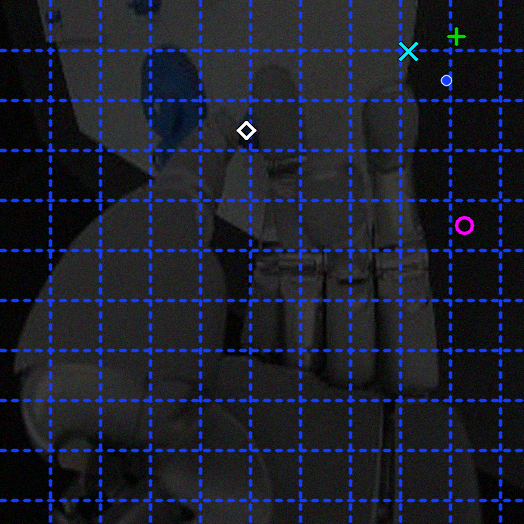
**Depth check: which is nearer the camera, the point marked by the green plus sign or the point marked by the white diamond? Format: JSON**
{"value": "point marked by the green plus sign"}

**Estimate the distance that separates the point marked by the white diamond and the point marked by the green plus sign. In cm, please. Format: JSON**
{"value_cm": 10.3}

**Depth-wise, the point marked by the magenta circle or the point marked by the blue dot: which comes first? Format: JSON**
{"value": "point marked by the blue dot"}

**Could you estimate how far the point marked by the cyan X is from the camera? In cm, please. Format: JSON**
{"value_cm": 9.7}

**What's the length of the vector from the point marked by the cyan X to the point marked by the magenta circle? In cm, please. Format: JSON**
{"value_cm": 7.7}

